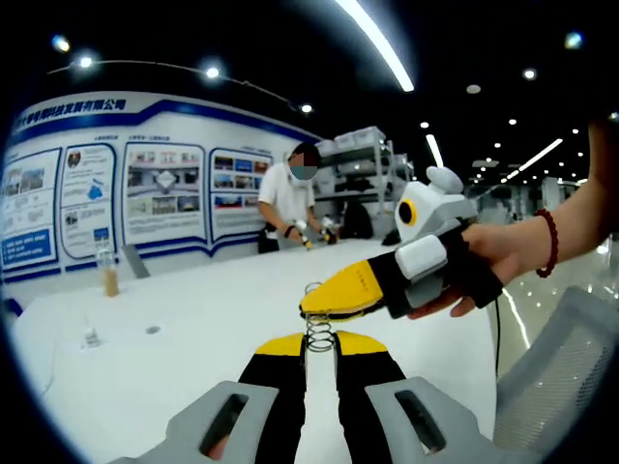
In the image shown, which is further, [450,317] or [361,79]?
[361,79]

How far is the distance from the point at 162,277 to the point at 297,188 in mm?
1119

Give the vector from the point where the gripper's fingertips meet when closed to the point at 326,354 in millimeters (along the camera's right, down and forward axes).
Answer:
(16, 138, 189)

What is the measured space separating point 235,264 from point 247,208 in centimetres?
161.1

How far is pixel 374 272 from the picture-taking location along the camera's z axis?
121mm

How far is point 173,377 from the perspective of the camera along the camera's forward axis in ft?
0.68

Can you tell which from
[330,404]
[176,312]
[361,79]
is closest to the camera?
[330,404]

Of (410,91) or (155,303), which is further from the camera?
(410,91)

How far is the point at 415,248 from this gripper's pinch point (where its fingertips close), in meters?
0.08

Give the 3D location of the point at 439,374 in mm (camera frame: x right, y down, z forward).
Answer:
(180, 199, 205)

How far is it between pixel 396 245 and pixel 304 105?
2516mm

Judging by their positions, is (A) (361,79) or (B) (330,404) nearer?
(B) (330,404)

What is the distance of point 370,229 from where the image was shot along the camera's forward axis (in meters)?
2.38

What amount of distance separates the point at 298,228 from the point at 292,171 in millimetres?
447

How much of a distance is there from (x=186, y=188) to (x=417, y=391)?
2349 millimetres

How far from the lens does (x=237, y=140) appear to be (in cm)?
228.6

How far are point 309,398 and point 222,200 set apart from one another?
236.8cm

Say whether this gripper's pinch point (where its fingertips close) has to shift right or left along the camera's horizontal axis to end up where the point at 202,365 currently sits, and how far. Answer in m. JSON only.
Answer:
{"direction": "left", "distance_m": 0.189}

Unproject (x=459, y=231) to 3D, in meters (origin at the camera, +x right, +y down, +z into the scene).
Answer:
(0.113, -0.004, 0.131)

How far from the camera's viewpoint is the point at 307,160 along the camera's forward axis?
1.40 meters

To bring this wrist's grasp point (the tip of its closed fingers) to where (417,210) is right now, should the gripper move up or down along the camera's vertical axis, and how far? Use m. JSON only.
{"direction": "up", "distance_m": 0.084}

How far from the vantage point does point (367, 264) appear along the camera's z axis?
12.4 cm

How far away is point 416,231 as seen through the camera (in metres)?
0.18

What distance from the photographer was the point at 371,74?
7.066 ft

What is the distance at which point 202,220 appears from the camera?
2.04 meters

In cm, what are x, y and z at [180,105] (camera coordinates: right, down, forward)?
(-152.4, -148.9, 159.8)

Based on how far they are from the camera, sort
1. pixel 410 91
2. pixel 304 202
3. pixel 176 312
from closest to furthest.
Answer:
pixel 176 312 < pixel 304 202 < pixel 410 91
